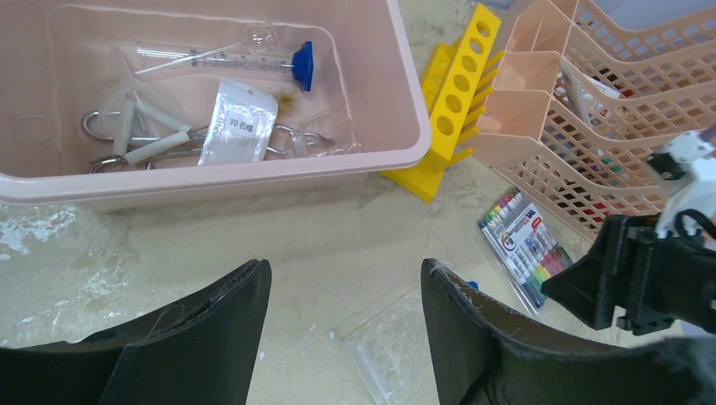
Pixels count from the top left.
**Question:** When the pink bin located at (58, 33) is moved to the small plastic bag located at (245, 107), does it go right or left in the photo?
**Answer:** right

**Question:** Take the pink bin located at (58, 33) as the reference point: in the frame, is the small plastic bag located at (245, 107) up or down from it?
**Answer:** down

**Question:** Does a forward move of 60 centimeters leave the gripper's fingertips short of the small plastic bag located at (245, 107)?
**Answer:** no

